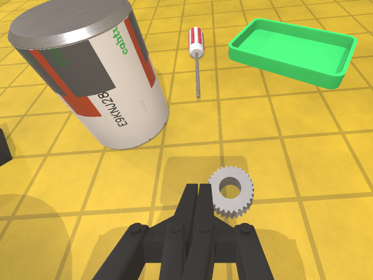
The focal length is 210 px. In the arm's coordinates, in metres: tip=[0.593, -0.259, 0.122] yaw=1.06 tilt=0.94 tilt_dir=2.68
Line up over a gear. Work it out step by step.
Gear: pixel (237, 181)
Where the gripper would land if lowered vertically: (207, 215)
Gap right in the image ≈ 0.022 m
Gap up in the image ≈ 0.019 m
Image right, in the arm's axes = (cos(yaw), sin(yaw)) = (cos(1.06), sin(1.06)) = (0.489, 0.872)
Image up, in the arm's axes = (-sin(yaw), cos(yaw)) = (-0.872, 0.489)
Move = gap right × image right + gap up × image up = 0.022 × (0.489, 0.872) + 0.019 × (-0.872, 0.489) = (-0.006, 0.028) m
Target = tip + move = (0.593, -0.259) + (-0.006, 0.028) = (0.587, -0.231) m
Distance to move = √((-0.006)² + 0.028²) = 0.029 m
Lined up to begin with (within 0.02 m)? 0.029 ≥ 0.02, so no
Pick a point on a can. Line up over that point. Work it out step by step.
Can: pixel (95, 64)
Where the gripper would land if lowered vertically: (207, 215)
Gap right in the image ≈ -0.061 m
Gap up in the image ≈ 0.061 m
Image right, in the arm's axes = (cos(yaw), sin(yaw)) = (cos(1.06), sin(1.06)) = (0.489, 0.872)
Image up, in the arm's axes = (-sin(yaw), cos(yaw)) = (-0.872, 0.489)
Move = gap right × image right + gap up × image up = -0.061 × (0.489, 0.872) + 0.061 × (-0.872, 0.489) = (-0.083, -0.023) m
Target = tip + move = (0.593, -0.259) + (-0.083, -0.023) = (0.510, -0.282) m
Distance to move = √((-0.083)² + (-0.023)²) = 0.086 m
Lined up to begin with (within 0.02 m)? 0.086 ≥ 0.02, so no
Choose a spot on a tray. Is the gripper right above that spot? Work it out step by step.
Tray: pixel (296, 51)
Where the gripper would land if lowered vertically: (207, 215)
Gap right in the image ≈ 0.109 m
Gap up in the image ≈ 0.195 m
Image right, in the arm's axes = (cos(yaw), sin(yaw)) = (cos(1.06), sin(1.06)) = (0.489, 0.872)
Image up, in the arm's axes = (-sin(yaw), cos(yaw)) = (-0.872, 0.489)
Move = gap right × image right + gap up × image up = 0.109 × (0.489, 0.872) + 0.195 × (-0.872, 0.489) = (-0.117, 0.190) m
Target = tip + move = (0.593, -0.259) + (-0.117, 0.190) = (0.476, -0.069) m
Distance to move = √((-0.117)² + 0.190²) = 0.223 m
Lined up (within 0.02 m)? 0.223 ≥ 0.02, so no
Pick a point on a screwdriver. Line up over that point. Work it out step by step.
Screwdriver: pixel (196, 51)
Where the gripper would land if lowered vertically: (207, 215)
Gap right in the image ≈ -0.018 m
Gap up in the image ≈ 0.193 m
Image right, in the arm's axes = (cos(yaw), sin(yaw)) = (cos(1.06), sin(1.06)) = (0.489, 0.872)
Image up, in the arm's axes = (-sin(yaw), cos(yaw)) = (-0.872, 0.489)
Move = gap right × image right + gap up × image up = -0.018 × (0.489, 0.872) + 0.193 × (-0.872, 0.489) = (-0.177, 0.079) m
Target = tip + move = (0.593, -0.259) + (-0.177, 0.079) = (0.416, -0.180) m
Distance to move = √((-0.177)² + 0.079²) = 0.194 m
Lined up to begin with (within 0.02 m)? 0.194 ≥ 0.02, so no
